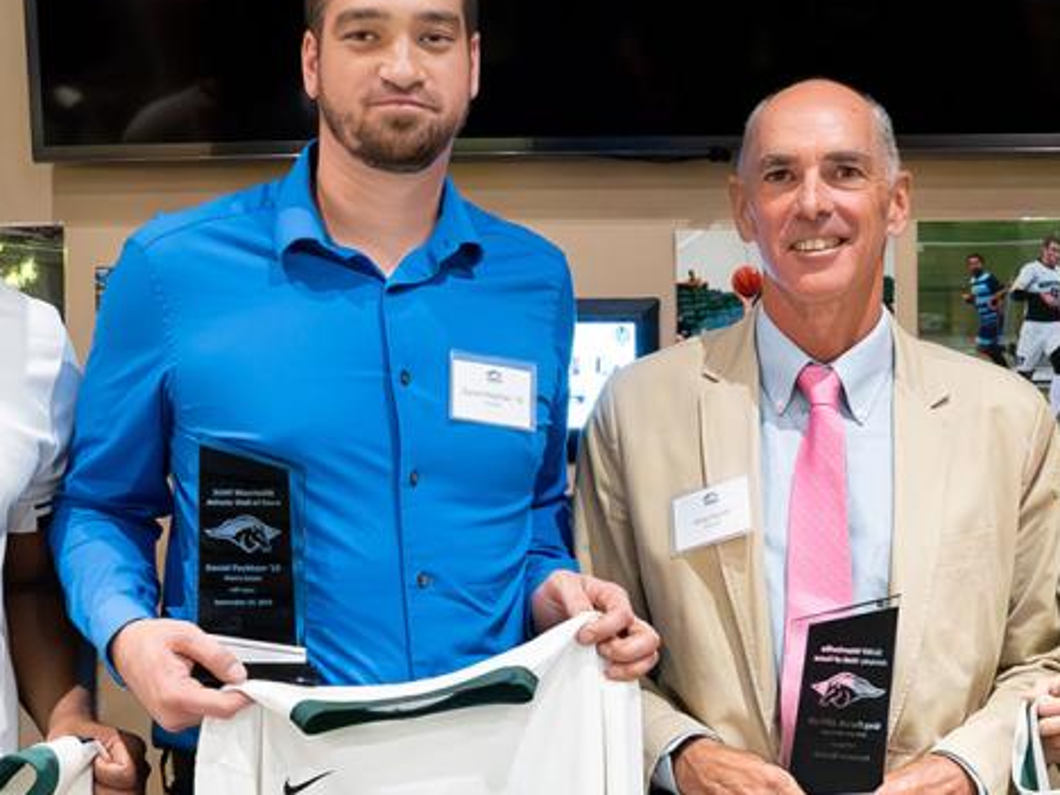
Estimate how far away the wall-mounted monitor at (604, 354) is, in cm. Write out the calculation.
Opposite edges: (582, 298), (574, 459)
Physical size ≈ 33.0 cm
Size in the image = √((582 - 574)² + (459 - 298)²) = 161 px
Focal length ≈ 1740 px
Distance from the camera = focal length × physical size / size in the image = 1740 × 33.0 / 161 = 356.6 cm
